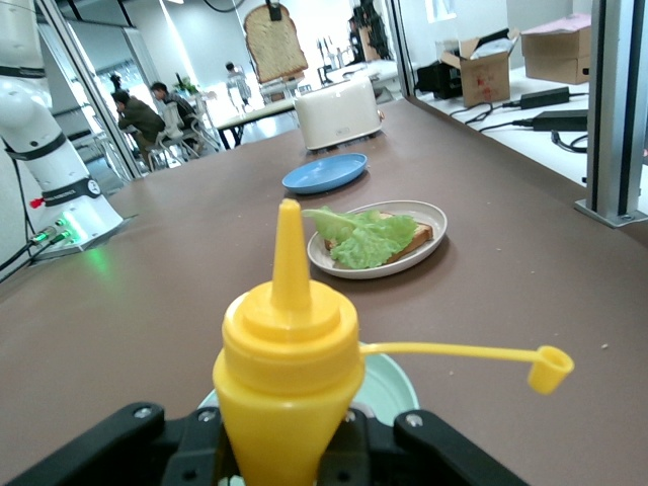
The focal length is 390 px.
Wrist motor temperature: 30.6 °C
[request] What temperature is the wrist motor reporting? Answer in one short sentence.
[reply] The wrist motor is reporting 30.6 °C.
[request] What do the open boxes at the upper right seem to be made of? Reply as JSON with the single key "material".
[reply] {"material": "cardboard"}
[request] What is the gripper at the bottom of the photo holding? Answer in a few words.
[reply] A yellow squeeze bottle
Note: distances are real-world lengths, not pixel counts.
[request] Distance from the spot at [64, 405] to the spot at [97, 452]?
[reply] 45 centimeters
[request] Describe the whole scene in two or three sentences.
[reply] A gripper holds a yellow squeeze bottle over a brown table, with a plate of lettuce on bread, a blue plate and a white toaster further back. A white robot arm stands on the left, and a slice of bread is held up in the air above the toaster. In the background, people sit at desks in a bright room, and cardboard boxes and black power adapters rest on a white surface to the right.
